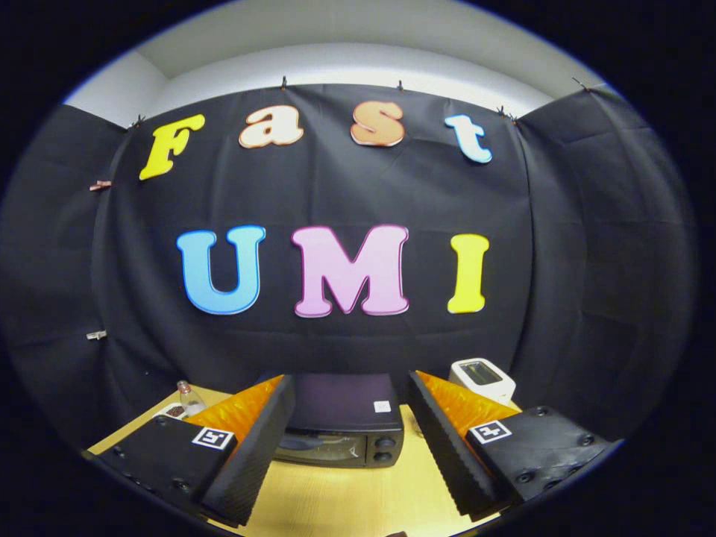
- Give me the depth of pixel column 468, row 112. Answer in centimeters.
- 77.8cm
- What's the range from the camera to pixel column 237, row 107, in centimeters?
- 69.2cm
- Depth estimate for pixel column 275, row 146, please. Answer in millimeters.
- 704mm
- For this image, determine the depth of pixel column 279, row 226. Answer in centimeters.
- 70.8cm
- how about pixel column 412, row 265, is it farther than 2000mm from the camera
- no
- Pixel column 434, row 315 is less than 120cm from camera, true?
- yes
